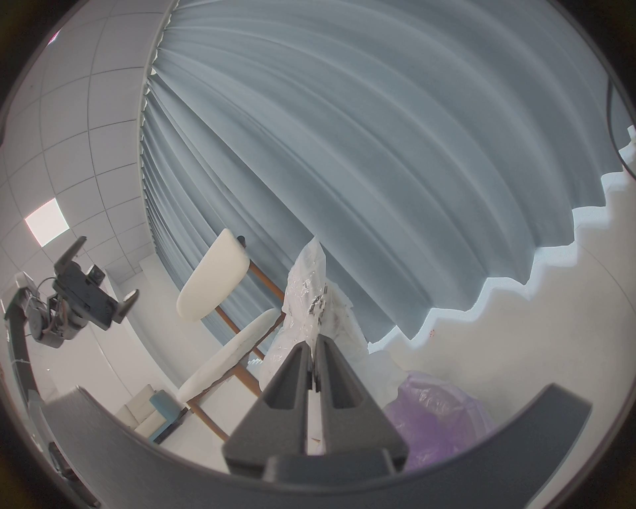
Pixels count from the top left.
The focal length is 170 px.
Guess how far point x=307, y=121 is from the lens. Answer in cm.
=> 39.8 cm.
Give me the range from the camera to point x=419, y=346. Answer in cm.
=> Somewhere near 46.8 cm.
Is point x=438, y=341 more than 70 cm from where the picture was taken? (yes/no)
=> no
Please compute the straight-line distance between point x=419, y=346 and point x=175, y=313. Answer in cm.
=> Around 342.6 cm.
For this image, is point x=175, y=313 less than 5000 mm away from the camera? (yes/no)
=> yes
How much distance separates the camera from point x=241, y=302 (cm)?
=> I'd estimate 114.8 cm.
